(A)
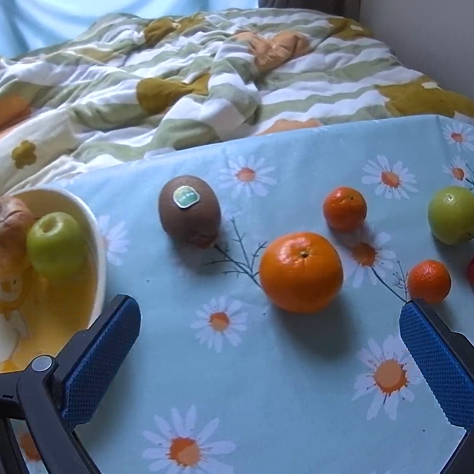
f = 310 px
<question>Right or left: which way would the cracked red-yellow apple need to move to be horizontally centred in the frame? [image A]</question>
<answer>Right.</answer>
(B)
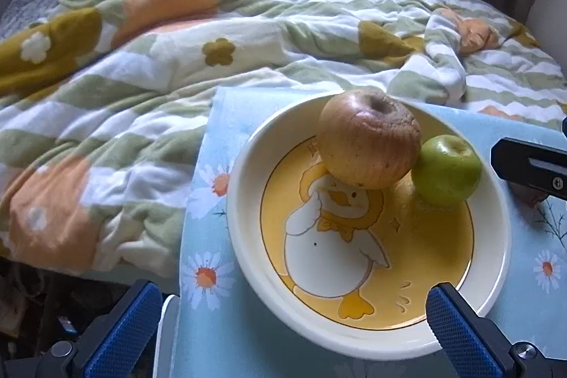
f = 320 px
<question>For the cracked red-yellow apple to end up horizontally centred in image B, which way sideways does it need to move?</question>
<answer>Left.</answer>
